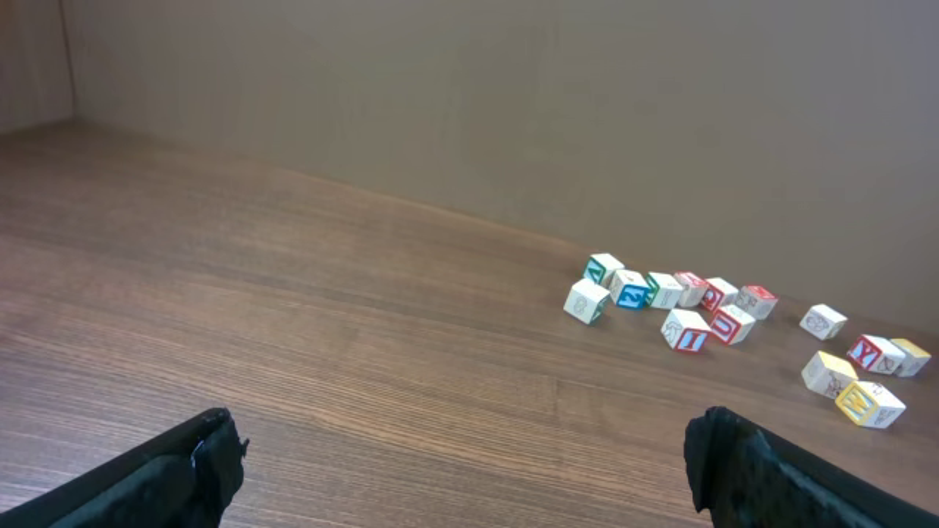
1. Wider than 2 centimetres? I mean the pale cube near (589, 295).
Yep
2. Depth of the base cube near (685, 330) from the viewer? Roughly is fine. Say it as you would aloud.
Forty-six centimetres
